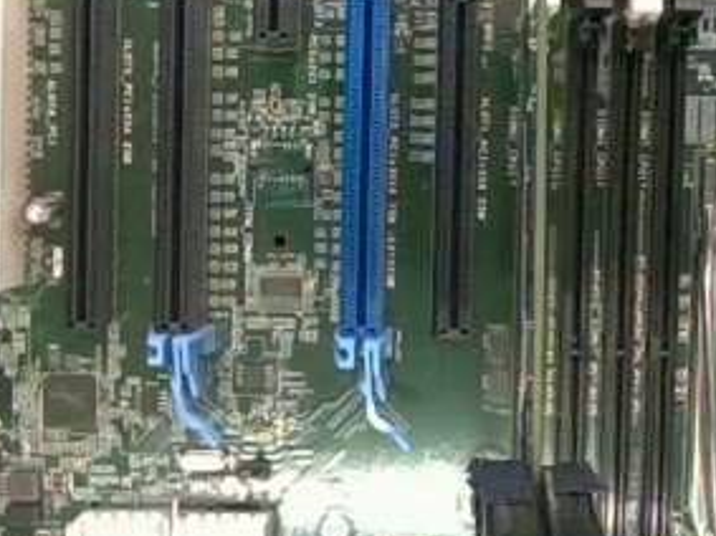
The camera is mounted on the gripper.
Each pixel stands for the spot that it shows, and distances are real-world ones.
[request] Compute the norm of the vector from pixel (x=681, y=238) to pixel (x=64, y=34).
[reply] Pixel (x=681, y=238) and pixel (x=64, y=34) sit about 15.0 cm from each other.
[request] What is the depth value of pixel (x=158, y=97)?
[reply] The distance between the lens and pixel (x=158, y=97) is 23.1 cm.
[request] I want to know how far pixel (x=681, y=238) is from the camera.
[reply] The distance between the lens and pixel (x=681, y=238) is 22.6 cm.
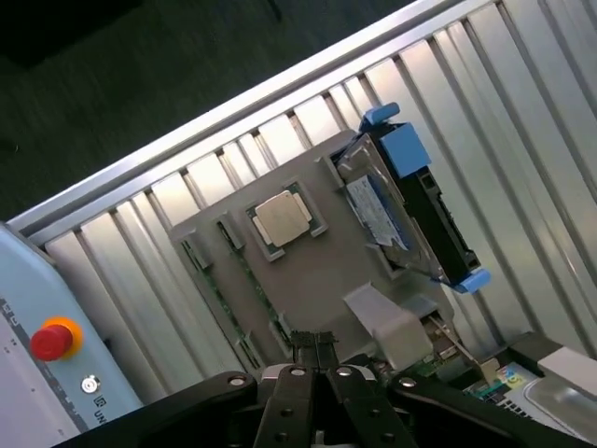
[request] Compute the norm of the vector from pixel (x=334, y=90) to pixel (x=298, y=134).
[reply] Pixel (x=334, y=90) and pixel (x=298, y=134) sit about 5.7 cm from each other.
[request] What is the depth value of pixel (x=334, y=90)?
[reply] The distance between the lens and pixel (x=334, y=90) is 36.6 cm.
[request] I want to know how far pixel (x=286, y=62) is from the camera.
[reply] The distance between the lens and pixel (x=286, y=62) is 122.3 cm.
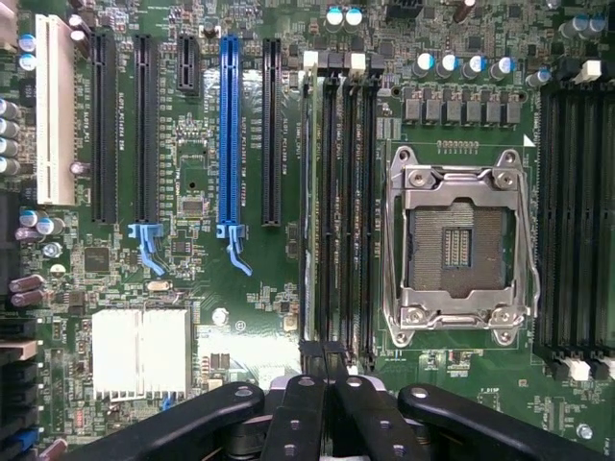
[request] Compute the norm of the vector from pixel (x=243, y=164) to pixel (x=57, y=244).
[reply] Pixel (x=243, y=164) and pixel (x=57, y=244) sit about 10.1 cm from each other.
[request] What is the depth value of pixel (x=593, y=317)?
[reply] The distance between the lens and pixel (x=593, y=317) is 19.9 cm.
[request] I want to know how far pixel (x=243, y=164) is from the camera.
[reply] The distance between the lens and pixel (x=243, y=164) is 19.2 cm.
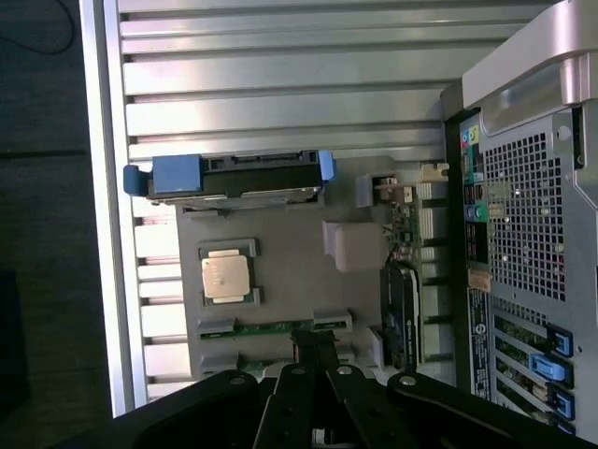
[request] Compute the norm of the vector from pixel (x=78, y=232) to pixel (x=158, y=324).
[reply] Pixel (x=78, y=232) and pixel (x=158, y=324) sit about 104.1 cm from each other.
[request] What is the depth value of pixel (x=20, y=222)?
[reply] The distance between the lens and pixel (x=20, y=222) is 121.7 cm.
[request] I want to know how far pixel (x=78, y=232) is from the camera.
[reply] The distance between the lens and pixel (x=78, y=232) is 121.8 cm.
